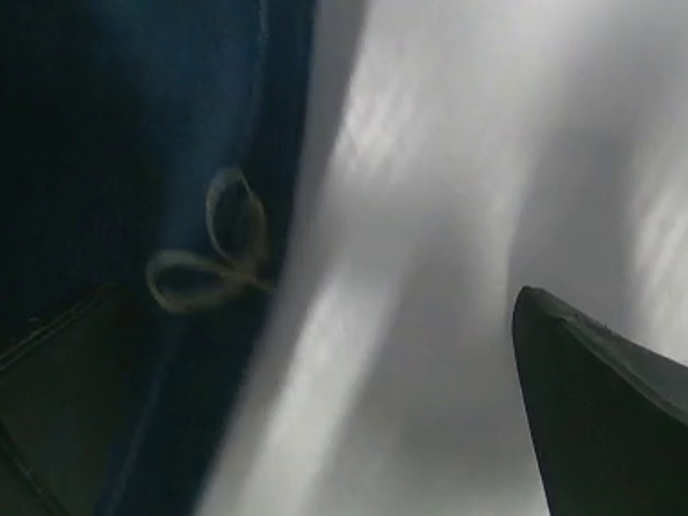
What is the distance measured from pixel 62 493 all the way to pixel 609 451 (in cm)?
8.5

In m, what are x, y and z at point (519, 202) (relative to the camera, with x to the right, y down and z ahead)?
(0.036, -0.011, 0.144)

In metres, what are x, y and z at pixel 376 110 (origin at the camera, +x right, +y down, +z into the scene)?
(0.007, -0.031, 0.145)

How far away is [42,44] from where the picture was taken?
0.138 metres

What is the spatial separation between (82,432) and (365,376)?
6.0 cm

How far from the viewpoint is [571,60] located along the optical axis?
137 millimetres

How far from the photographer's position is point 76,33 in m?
0.137

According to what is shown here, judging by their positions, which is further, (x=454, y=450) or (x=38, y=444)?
(x=454, y=450)

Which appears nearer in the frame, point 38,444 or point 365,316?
point 38,444

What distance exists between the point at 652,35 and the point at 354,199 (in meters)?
0.067

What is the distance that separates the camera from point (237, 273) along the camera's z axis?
5.98 inches

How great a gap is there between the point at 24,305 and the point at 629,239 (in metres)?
0.125

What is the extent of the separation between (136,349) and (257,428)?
3.3 cm

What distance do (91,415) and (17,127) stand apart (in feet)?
0.199

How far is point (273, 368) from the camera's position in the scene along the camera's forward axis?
0.524 feet

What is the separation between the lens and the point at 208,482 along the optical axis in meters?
0.166

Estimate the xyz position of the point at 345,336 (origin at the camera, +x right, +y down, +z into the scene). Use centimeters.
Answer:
(0.0, 1.7, 15.5)

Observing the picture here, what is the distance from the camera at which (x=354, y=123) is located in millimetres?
147

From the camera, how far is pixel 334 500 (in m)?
0.163

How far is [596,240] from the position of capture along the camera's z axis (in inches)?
5.62
